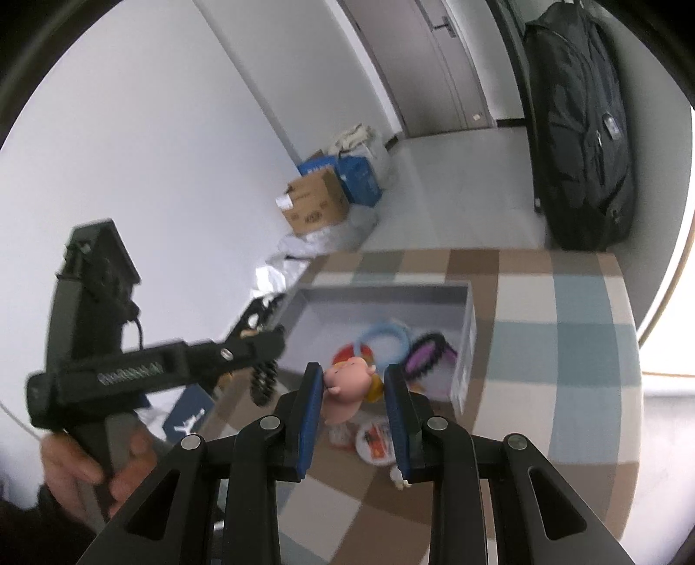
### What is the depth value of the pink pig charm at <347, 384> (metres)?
0.109 meters

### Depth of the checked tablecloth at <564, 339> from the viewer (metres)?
0.178 meters

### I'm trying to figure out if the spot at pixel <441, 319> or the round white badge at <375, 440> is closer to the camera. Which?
the round white badge at <375, 440>

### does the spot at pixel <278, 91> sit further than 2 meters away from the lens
no

